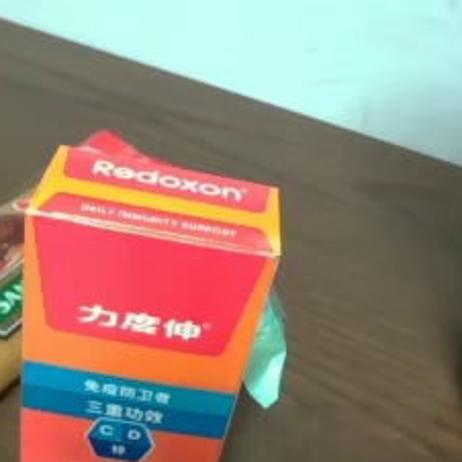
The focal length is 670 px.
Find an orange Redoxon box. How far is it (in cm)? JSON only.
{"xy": [152, 240], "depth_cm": 17.6}
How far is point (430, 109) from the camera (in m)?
0.591
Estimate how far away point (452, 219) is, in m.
0.520
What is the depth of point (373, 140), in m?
0.613
